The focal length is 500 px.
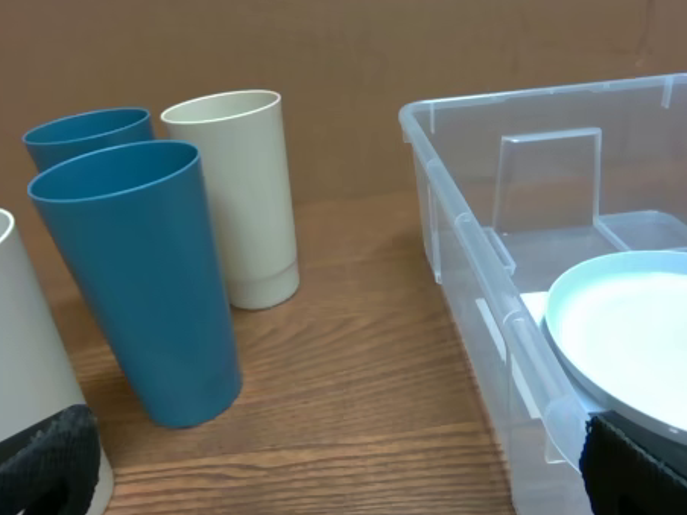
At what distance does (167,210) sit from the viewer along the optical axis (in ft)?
0.813

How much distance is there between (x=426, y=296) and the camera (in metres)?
0.418

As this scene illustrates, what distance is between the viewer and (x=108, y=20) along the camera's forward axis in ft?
1.676

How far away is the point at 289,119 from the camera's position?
0.572m

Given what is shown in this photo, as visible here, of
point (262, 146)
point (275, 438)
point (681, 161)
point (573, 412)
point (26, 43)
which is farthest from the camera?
point (26, 43)

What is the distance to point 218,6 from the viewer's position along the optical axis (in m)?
0.509

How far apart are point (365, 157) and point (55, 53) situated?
357 millimetres

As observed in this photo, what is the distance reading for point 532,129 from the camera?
429 millimetres

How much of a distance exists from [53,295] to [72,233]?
0.299 metres

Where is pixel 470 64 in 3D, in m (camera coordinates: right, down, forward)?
(0.143, -0.217, 0.552)

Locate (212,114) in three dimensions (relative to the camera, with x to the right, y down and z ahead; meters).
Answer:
(-0.107, -0.116, 0.401)

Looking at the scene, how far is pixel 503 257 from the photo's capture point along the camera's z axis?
17.56 inches

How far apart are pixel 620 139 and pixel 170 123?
377 mm

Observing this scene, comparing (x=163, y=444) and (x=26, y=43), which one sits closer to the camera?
(x=163, y=444)

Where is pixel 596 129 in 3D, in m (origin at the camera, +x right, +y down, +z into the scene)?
(0.221, -0.112, 0.428)

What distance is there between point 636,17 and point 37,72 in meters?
0.658

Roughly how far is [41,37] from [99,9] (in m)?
0.071

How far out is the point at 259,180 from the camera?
36.5cm

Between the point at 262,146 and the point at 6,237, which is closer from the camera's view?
the point at 6,237

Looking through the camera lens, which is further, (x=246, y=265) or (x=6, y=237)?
(x=246, y=265)

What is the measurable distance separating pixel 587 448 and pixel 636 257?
29.2cm

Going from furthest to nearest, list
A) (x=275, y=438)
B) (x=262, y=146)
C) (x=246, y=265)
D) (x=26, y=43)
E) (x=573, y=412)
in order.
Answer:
(x=26, y=43) → (x=246, y=265) → (x=262, y=146) → (x=275, y=438) → (x=573, y=412)

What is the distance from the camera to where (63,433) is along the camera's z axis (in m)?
0.083
